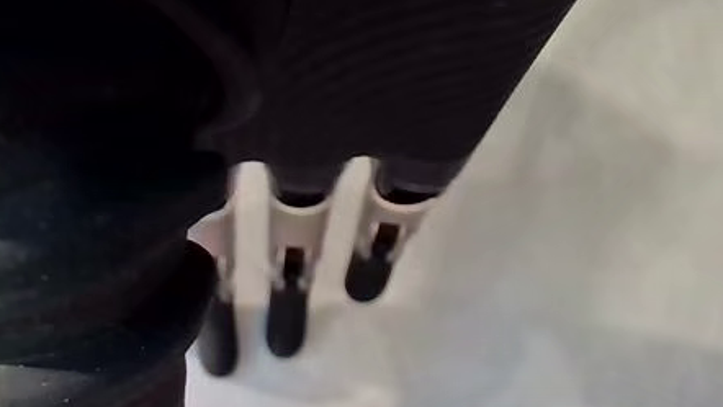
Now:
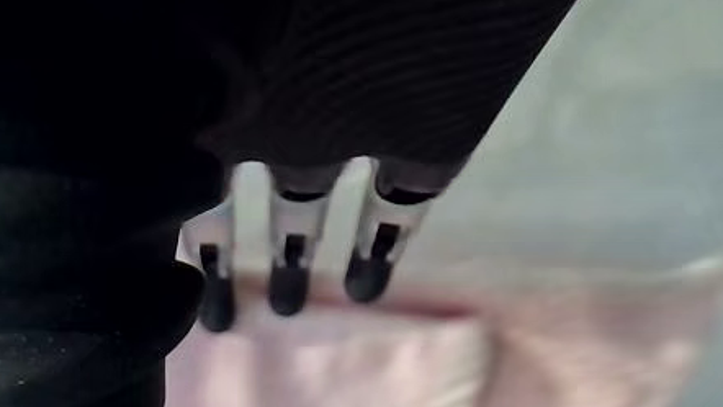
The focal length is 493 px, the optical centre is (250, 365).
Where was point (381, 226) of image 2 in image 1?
on the gripper
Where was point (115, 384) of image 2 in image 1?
on the gripper
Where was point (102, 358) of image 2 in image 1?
on the gripper
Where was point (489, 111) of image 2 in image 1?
on the gripper
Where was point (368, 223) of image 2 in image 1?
on the gripper
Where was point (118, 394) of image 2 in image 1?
on the gripper
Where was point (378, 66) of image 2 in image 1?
on the gripper
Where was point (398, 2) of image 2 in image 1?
on the gripper
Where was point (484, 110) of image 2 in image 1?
on the gripper
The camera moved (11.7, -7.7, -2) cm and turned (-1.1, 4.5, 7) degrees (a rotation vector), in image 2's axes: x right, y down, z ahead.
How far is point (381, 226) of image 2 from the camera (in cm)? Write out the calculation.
Same point in image 1: it moves with the camera, so can't triangulate
Depth by eye ≈ 13.7 cm
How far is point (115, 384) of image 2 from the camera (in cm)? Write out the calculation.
Same point in image 1: it moves with the camera, so can't triangulate
Depth by eye ≈ 6.5 cm
